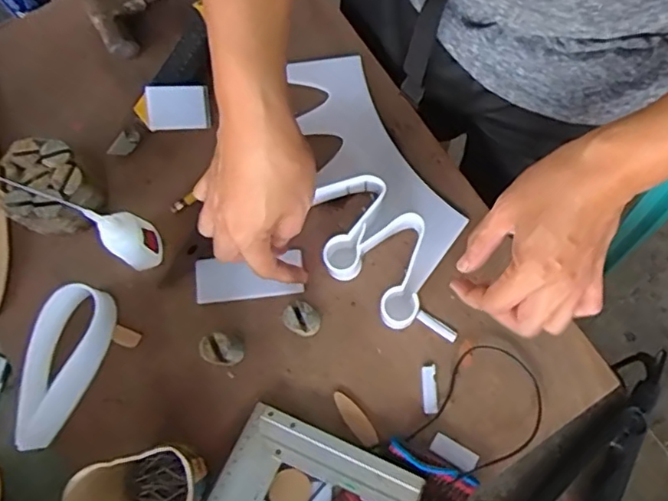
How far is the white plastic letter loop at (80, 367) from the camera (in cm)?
47.9
